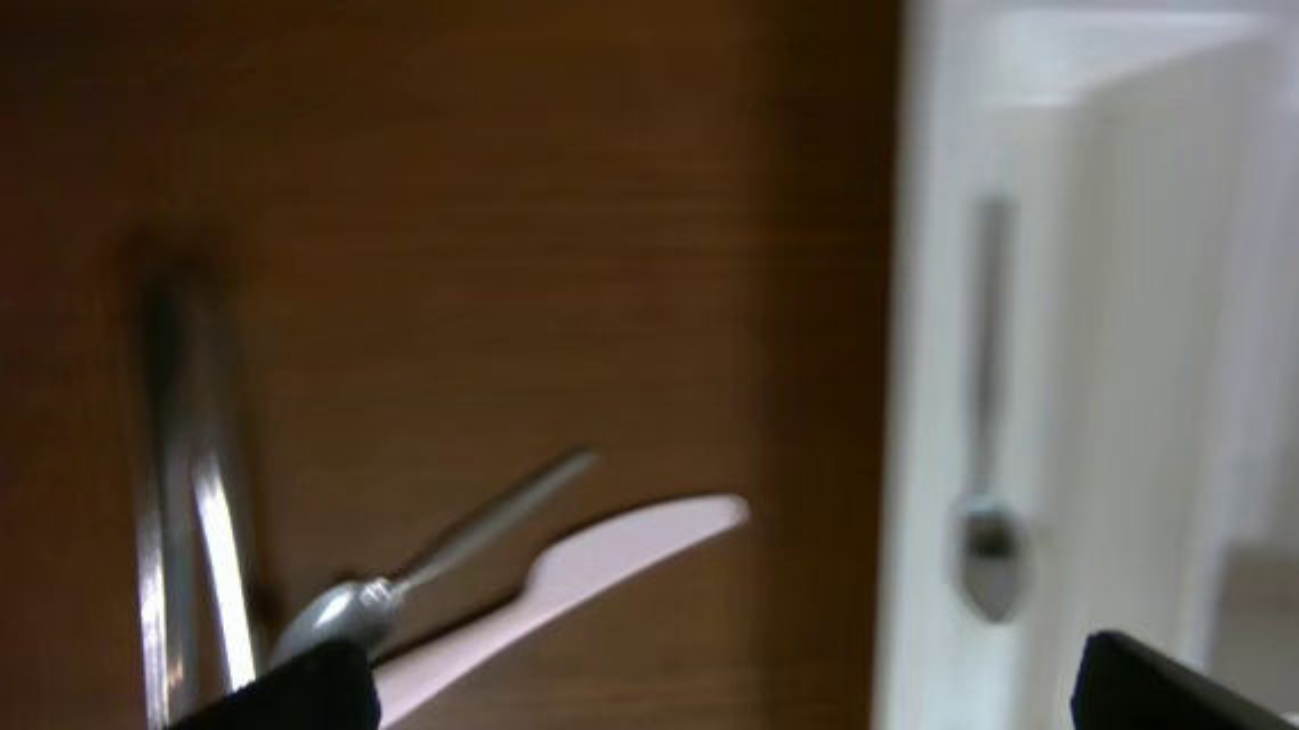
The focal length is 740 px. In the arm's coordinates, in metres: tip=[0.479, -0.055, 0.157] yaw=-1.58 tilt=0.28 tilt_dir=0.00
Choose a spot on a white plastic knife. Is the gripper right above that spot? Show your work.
White plastic knife: at (609, 550)
Where the gripper would land: (729, 429)
Offset right in the image ~ -0.042 m
Offset up in the image ~ -0.043 m
Image right, in the arm's axes = (cos(yaw), sin(yaw)) = (cos(-1.58), sin(-1.58)) = (-0.009, -1.000)
Image up, in the arm's axes = (-sin(yaw), cos(yaw)) = (1.000, -0.009)
Move = offset right * image right + offset up * image up = -0.042 * (-0.009, -1.000) + (-0.043) * (1.000, -0.009) = (-0.043, 0.042) m
Target = tip + move = (0.479, -0.055) + (-0.043, 0.042) = (0.436, -0.013) m
Distance to move = sqrt((-0.043)**2 + 0.042**2) = 0.060 m
Lined up (within 0.02 m)? 0.060 >= 0.02, so no
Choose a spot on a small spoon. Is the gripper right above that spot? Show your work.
Small spoon: at (352, 614)
Where the gripper would land: (729, 429)
Offset right in the image ~ -0.136 m
Offset up in the image ~ -0.070 m
Image right, in the arm's axes = (cos(yaw), sin(yaw)) = (cos(-1.58), sin(-1.58)) = (-0.009, -1.000)
Image up, in the arm's axes = (-sin(yaw), cos(yaw)) = (1.000, -0.009)
Move = offset right * image right + offset up * image up = -0.136 * (-0.009, -1.000) + (-0.070) * (1.000, -0.009) = (-0.069, 0.137) m
Target = tip + move = (0.479, -0.055) + (-0.069, 0.137) = (0.410, 0.082) m
Distance to move = sqrt((-0.069)**2 + 0.137**2) = 0.153 m
Lined up (within 0.02 m)? 0.153 >= 0.02, so no
